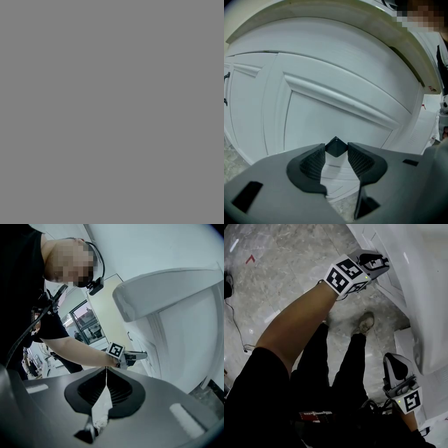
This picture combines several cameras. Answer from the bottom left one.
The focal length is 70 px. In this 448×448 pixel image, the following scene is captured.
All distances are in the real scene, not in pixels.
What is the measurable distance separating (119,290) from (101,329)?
2.297 metres

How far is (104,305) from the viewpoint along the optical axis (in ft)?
4.361

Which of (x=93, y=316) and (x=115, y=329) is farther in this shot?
(x=93, y=316)

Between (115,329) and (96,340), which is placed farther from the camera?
(96,340)

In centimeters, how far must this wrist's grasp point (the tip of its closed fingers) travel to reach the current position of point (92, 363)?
19.8

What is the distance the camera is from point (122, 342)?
51.85 inches

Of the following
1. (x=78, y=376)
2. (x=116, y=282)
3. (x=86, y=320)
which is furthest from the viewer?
(x=86, y=320)

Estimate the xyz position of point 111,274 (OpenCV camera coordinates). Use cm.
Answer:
(1.7, -170.5, 140.9)

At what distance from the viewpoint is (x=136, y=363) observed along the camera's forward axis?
1.022m

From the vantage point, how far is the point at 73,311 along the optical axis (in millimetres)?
2149

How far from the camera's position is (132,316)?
7.7cm

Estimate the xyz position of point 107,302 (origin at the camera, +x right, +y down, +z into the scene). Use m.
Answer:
(-0.102, -0.714, 1.308)

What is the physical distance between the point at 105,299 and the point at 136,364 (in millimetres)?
1382

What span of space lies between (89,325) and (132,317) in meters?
2.413

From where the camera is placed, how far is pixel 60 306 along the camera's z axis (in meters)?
2.110

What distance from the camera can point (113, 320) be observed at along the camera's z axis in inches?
51.88

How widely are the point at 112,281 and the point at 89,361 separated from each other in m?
1.674

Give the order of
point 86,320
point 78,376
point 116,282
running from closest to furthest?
point 78,376, point 116,282, point 86,320

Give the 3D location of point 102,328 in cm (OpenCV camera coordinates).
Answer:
(-20.0, -16.3, 138.4)

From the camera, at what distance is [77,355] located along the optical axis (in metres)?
0.260

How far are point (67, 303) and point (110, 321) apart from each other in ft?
6.819

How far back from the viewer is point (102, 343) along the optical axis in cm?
225.8

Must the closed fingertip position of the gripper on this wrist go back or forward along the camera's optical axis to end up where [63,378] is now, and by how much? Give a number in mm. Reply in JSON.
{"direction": "back", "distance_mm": 39}

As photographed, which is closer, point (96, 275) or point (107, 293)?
point (107, 293)

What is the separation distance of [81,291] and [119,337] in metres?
2.084

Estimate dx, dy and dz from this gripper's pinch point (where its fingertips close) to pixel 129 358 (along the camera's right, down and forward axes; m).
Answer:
(0.091, 0.048, 0.176)

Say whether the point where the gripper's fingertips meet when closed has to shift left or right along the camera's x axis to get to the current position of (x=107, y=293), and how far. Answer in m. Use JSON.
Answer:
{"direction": "left", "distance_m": 0.070}
